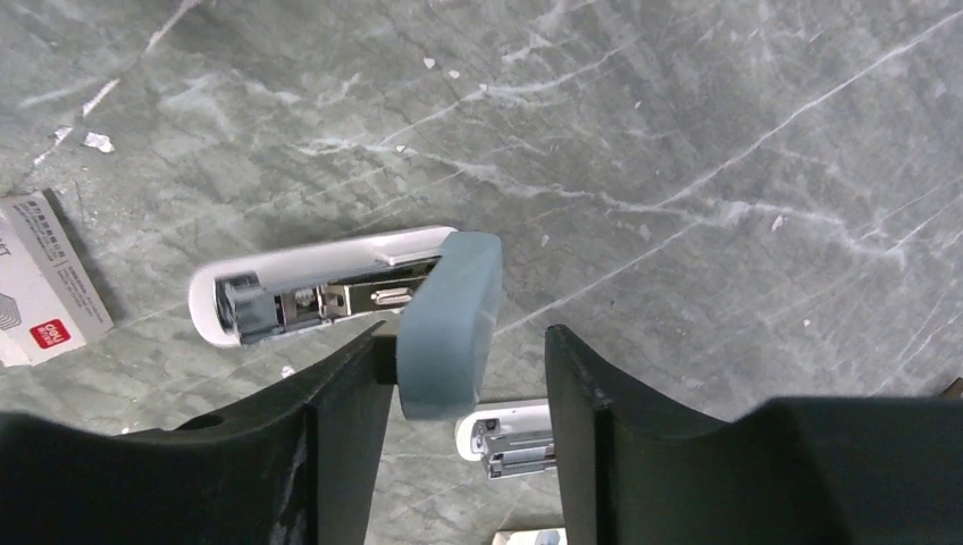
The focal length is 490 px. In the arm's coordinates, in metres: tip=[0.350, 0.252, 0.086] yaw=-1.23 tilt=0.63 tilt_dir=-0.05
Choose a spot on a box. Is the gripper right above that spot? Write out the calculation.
Box: pixel (55, 317)
Going straight down, the gripper lands at: (471, 332)
Error right in the picture ≈ -0.134 m
Error up in the picture ≈ -0.003 m
Picture right, in the arm's axes = (cos(yaw), sin(yaw)) = (cos(-1.23), sin(-1.23)) = (0.334, -0.942)
Picture up, in the arm's axes = (-sin(yaw), cos(yaw)) = (0.942, 0.334)
Move = error right · picture right + error up · picture up = -0.134 · (0.334, -0.942) + (-0.003) · (0.942, 0.334) = (-0.048, 0.125) m
New position = tip + move = (0.350, 0.252) + (-0.048, 0.125) = (0.302, 0.377) m
Distance to move = √((-0.048)² + 0.125²) = 0.134 m
Lined up (within 0.02 m)? 0.134 ≥ 0.02, so no
